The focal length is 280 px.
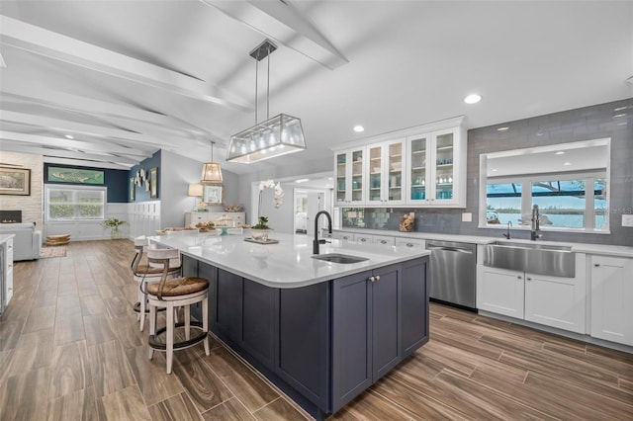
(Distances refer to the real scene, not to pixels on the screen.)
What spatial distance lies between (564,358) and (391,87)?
2973 millimetres

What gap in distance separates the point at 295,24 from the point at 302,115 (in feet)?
6.16

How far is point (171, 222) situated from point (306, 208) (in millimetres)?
4703

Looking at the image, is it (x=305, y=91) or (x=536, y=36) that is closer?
(x=536, y=36)

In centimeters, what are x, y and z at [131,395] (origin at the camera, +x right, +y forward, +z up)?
(-119, 180, -119)

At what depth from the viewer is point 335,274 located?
1.54m

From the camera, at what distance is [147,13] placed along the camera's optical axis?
252cm

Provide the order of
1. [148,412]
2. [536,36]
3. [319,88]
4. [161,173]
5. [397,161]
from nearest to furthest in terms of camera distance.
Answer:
[148,412], [536,36], [319,88], [397,161], [161,173]

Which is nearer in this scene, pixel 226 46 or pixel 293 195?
pixel 226 46

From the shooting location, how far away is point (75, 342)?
2.51 meters

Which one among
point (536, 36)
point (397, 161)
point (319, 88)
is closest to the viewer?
point (536, 36)

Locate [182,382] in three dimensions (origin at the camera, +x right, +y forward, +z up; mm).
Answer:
(-931, 1943, -1199)

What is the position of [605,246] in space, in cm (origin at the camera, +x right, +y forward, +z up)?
(281, 271, -35)

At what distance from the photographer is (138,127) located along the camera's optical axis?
5.80m

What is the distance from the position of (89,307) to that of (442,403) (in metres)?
3.86

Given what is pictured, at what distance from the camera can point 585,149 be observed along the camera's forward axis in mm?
3238

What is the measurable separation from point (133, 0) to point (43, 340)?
3.10 m

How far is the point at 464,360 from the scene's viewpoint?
225 cm

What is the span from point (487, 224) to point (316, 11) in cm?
315

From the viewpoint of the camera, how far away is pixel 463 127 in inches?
140

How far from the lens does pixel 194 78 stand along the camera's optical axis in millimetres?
3604

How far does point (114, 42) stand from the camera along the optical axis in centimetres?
312
